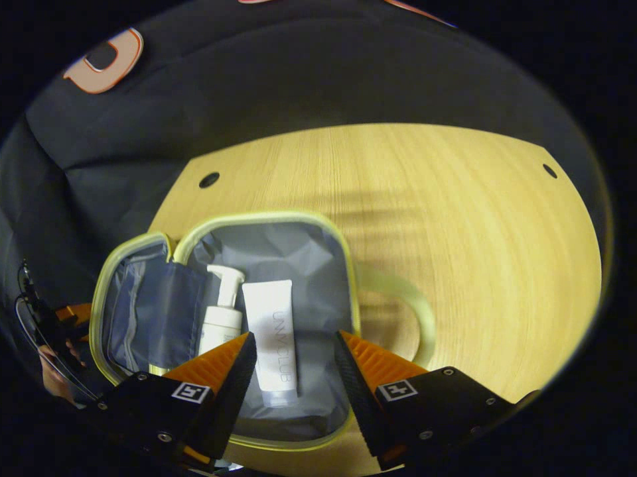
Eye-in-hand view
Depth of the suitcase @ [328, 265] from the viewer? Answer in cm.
Depth: 24.1 cm.

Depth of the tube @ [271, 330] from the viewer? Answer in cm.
Depth: 19.1 cm.

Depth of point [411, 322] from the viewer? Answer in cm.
Depth: 20.3 cm.

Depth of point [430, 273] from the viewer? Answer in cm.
Depth: 22.7 cm.

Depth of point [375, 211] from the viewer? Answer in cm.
Depth: 28.5 cm.

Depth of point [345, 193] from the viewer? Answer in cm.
Depth: 30.9 cm.

